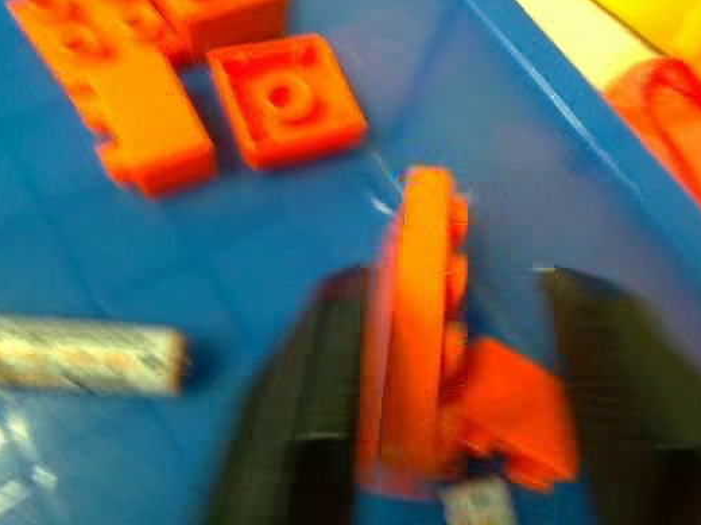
How far do you reckon the spot at pixel (353, 490) is from the spot at pixel (275, 92) in centimeters? Answer in JSON. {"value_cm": 10.8}
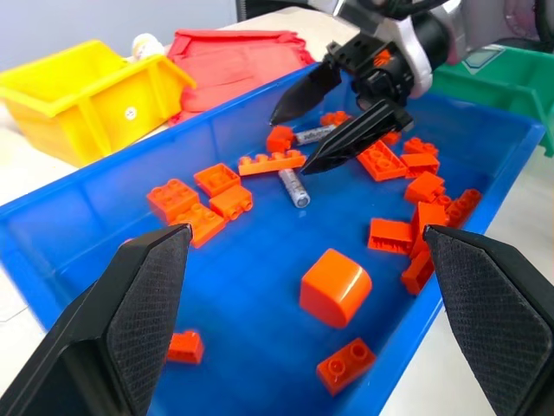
How far do you reckon the spot at pixel (419, 218) is from the spot at pixel (228, 286) in centimeters? Answer in JSON. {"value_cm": 14.2}
